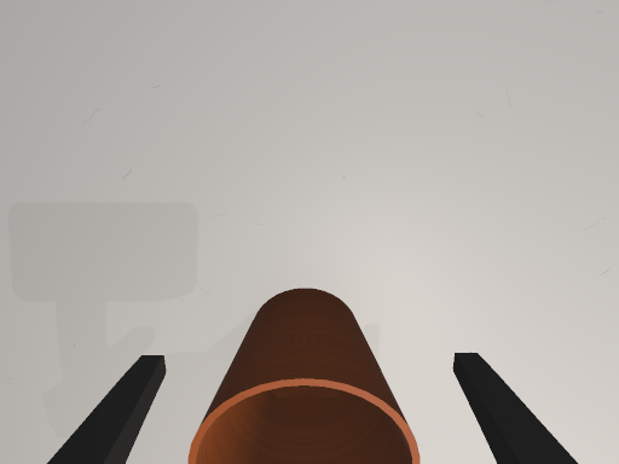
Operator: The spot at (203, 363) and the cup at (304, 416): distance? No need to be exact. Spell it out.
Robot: seven centimetres
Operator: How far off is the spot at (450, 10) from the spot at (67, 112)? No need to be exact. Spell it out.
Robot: eighteen centimetres
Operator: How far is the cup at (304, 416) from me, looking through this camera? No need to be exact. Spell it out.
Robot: twenty-three centimetres
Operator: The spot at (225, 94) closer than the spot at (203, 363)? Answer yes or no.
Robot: yes
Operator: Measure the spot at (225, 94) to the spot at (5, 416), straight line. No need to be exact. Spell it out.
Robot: twenty-four centimetres
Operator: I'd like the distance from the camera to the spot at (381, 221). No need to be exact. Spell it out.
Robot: twenty-two centimetres
